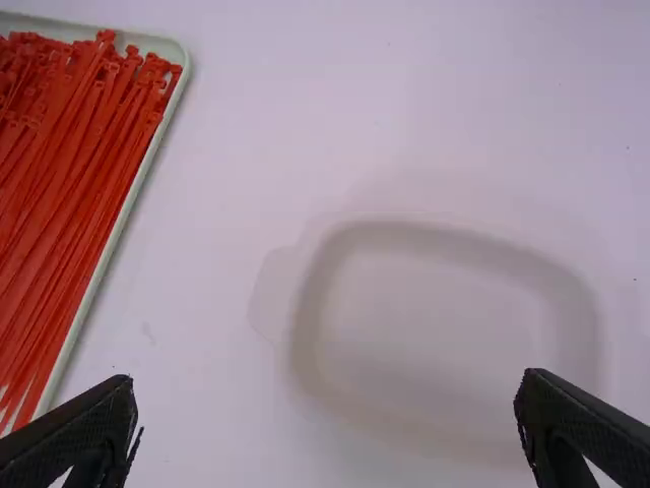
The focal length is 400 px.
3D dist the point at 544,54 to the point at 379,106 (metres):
0.152
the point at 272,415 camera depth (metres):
0.268
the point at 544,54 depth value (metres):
0.341
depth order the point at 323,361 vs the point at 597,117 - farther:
point at 597,117
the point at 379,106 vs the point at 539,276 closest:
point at 539,276
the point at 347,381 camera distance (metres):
0.268
